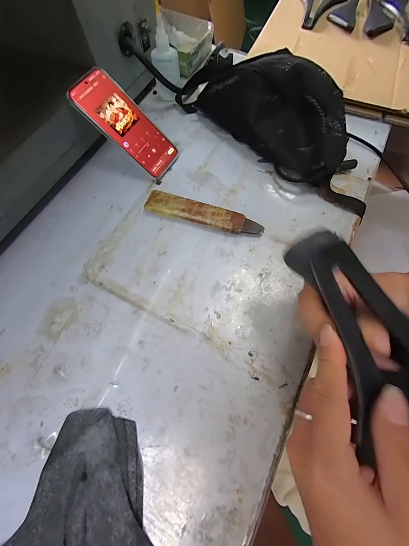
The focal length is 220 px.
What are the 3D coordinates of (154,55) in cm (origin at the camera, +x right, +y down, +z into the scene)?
(-8.8, -38.4, 38.2)

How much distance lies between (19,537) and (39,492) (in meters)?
0.038

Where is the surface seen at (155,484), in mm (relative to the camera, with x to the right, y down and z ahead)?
(-53, 229, 235)

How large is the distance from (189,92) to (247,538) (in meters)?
0.665

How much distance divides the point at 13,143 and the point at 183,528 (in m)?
0.500

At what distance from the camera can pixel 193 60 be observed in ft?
1.487

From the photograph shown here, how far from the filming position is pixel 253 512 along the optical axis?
0.228 m

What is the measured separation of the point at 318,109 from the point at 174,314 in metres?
0.366

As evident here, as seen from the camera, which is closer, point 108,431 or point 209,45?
point 108,431

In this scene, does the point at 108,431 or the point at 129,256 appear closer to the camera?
the point at 108,431

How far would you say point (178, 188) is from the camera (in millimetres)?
374

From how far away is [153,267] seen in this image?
324 millimetres

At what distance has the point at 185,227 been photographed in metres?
0.349

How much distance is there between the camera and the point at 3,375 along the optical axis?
0.274 meters

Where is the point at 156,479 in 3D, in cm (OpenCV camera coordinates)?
(-5.3, 22.6, 23.7)

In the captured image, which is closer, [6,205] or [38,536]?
[38,536]

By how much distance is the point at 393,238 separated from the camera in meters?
0.766

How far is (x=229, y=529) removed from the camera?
224mm

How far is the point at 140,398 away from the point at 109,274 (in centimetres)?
17.2

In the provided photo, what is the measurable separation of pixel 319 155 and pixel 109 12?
0.377 metres

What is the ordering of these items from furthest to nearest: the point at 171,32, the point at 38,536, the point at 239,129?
the point at 171,32
the point at 239,129
the point at 38,536

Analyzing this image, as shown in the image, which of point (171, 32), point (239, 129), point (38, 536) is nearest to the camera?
point (38, 536)

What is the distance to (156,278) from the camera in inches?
12.52
